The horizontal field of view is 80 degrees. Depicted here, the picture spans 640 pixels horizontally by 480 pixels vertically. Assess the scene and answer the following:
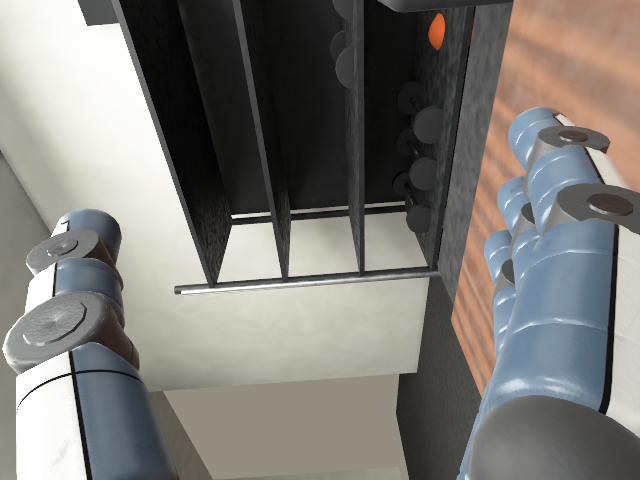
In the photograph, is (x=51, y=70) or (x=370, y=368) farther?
(x=370, y=368)

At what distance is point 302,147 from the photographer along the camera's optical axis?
2.62 m

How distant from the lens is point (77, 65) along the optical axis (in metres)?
2.54

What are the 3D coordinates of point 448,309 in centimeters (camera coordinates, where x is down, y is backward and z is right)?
(59.4, -326.2, 109.9)

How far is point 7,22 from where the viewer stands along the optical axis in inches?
93.56

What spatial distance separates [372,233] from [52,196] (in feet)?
8.84

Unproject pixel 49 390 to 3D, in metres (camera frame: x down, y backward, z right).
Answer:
(0.028, -0.071, -0.050)

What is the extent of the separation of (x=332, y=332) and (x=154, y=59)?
10.667 feet

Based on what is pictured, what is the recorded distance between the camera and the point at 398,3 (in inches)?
26.94

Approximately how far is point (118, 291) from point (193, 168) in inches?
84.88

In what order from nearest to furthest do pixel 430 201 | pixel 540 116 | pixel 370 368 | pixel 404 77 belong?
pixel 540 116, pixel 430 201, pixel 404 77, pixel 370 368

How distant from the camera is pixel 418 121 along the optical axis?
6.181ft

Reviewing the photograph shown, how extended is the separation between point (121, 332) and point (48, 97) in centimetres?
330.8

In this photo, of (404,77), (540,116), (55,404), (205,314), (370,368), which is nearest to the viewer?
(55,404)

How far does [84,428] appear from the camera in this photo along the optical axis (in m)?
0.07

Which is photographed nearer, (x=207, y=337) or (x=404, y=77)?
(x=404, y=77)

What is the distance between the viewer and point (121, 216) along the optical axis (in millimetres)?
3249

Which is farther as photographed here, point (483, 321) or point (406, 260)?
point (406, 260)

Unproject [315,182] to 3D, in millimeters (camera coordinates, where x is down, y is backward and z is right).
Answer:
(-419, -2782, -33)

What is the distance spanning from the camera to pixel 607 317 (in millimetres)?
50

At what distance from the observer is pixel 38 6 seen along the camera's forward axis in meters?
2.33

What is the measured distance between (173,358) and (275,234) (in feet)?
10.10

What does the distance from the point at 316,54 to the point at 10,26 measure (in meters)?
1.94
